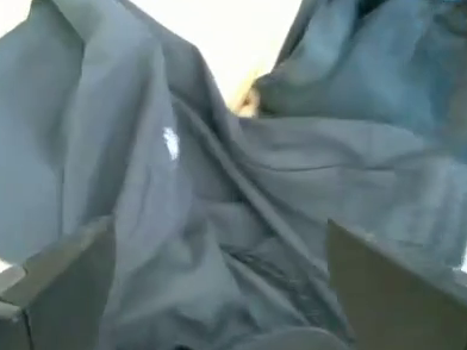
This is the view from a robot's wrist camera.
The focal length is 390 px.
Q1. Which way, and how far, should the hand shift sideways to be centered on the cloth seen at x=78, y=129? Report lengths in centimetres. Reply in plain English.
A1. The horizontal offset in the image from the tool tip to the cloth seen at x=78, y=129 is 7.8 cm left.

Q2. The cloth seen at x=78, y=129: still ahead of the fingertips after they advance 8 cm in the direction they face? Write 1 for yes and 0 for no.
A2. 1

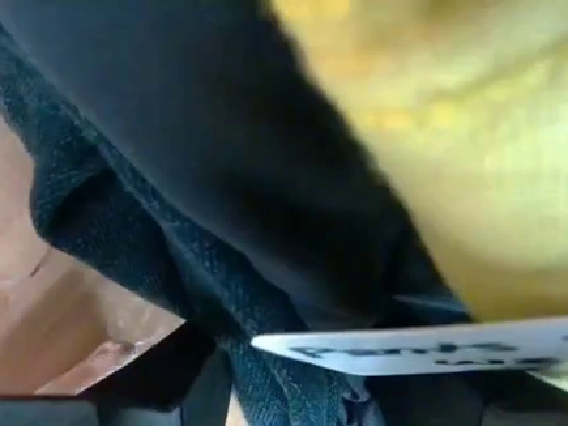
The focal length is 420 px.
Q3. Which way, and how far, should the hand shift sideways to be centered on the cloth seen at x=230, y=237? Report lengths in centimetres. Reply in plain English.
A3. The horizontal offset in the image from the tool tip to the cloth seen at x=230, y=237 is 1.3 cm left.

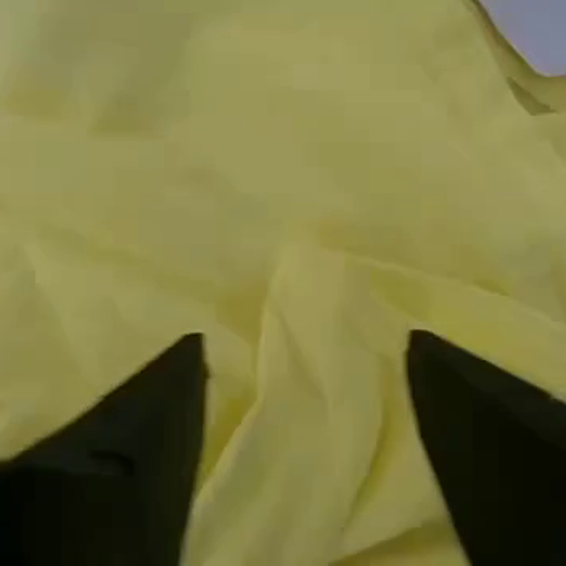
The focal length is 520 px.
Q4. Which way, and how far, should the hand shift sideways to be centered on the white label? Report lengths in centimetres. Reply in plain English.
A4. The horizontal offset in the image from the tool tip to the white label is 8.1 cm right.

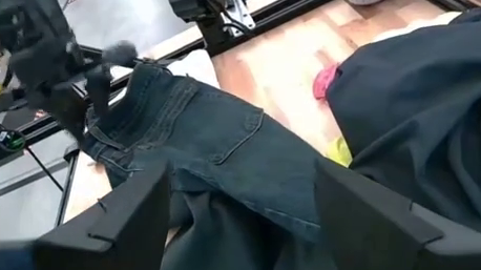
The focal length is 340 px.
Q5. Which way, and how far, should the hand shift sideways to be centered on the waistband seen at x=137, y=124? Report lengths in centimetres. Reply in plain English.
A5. The horizontal offset in the image from the tool tip to the waistband seen at x=137, y=124 is 13.2 cm left.

